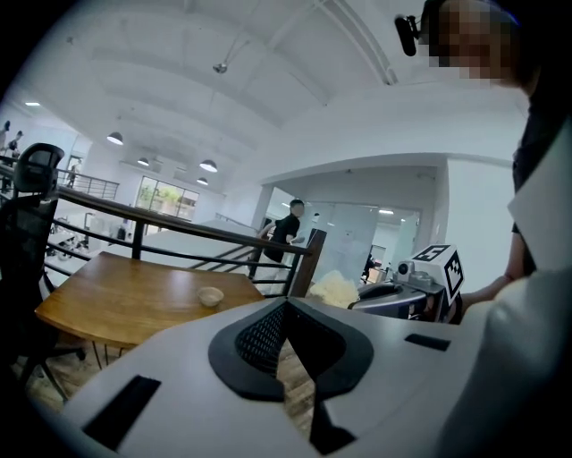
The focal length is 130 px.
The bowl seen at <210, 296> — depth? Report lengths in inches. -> 22.2 inches.
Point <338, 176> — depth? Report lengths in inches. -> 115.5 inches.
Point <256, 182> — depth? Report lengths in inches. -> 141.0 inches.
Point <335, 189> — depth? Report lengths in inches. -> 135.1 inches.
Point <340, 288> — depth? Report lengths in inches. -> 6.2 inches.
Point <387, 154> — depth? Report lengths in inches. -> 41.8 inches.
